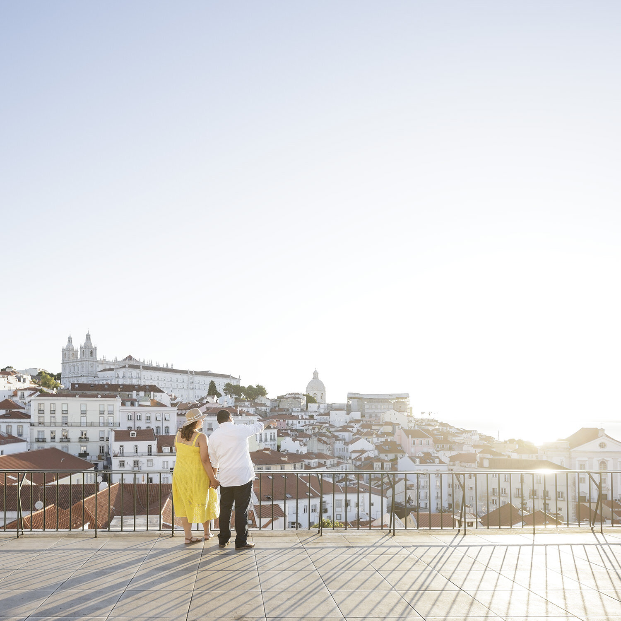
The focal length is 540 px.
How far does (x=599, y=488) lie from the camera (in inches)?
323

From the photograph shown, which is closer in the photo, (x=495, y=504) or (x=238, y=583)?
(x=238, y=583)

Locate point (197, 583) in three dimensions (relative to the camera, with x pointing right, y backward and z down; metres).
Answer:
(-1.16, -5.59, 2.80)

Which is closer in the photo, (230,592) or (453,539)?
(230,592)

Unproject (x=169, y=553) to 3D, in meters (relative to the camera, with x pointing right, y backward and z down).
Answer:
(-1.74, -6.71, 3.00)

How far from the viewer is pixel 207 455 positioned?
6.97 metres

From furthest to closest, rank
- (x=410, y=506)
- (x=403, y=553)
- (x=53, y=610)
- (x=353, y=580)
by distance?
(x=410, y=506), (x=403, y=553), (x=353, y=580), (x=53, y=610)

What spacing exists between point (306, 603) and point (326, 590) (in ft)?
1.37

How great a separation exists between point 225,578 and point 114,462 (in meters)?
49.8

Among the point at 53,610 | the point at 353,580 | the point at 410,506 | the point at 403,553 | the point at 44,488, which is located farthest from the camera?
the point at 410,506

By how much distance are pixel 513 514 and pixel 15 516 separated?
27.0 m

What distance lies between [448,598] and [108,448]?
62299 mm

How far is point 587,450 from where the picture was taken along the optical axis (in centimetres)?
5547

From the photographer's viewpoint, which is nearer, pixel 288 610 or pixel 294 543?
pixel 288 610

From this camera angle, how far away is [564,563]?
21.6ft

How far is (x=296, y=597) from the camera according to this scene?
5281 millimetres

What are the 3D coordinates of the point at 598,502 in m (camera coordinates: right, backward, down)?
(4.33, -8.17, 2.89)

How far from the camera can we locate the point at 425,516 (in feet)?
96.2

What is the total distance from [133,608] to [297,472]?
3.66m

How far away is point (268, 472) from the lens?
8.23m

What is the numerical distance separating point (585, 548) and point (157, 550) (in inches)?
221

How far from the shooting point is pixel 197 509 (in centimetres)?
705

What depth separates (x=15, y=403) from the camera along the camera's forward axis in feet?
247
